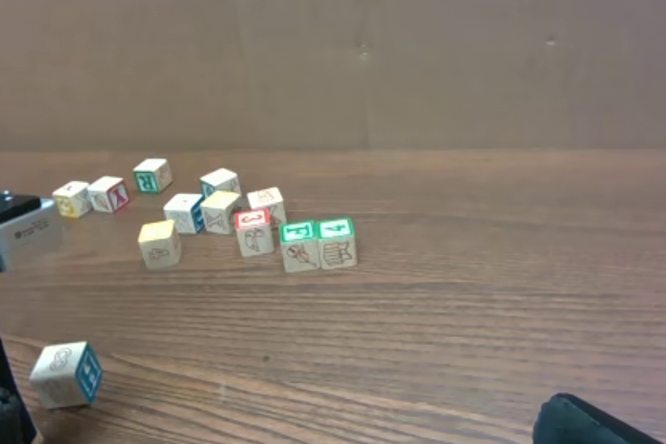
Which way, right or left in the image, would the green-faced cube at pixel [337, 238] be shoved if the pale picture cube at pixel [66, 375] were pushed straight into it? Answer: right
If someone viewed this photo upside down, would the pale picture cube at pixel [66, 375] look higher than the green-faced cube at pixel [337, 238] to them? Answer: yes
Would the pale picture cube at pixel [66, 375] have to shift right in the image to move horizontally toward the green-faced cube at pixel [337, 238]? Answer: yes
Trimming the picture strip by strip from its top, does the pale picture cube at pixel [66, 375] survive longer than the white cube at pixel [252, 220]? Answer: yes
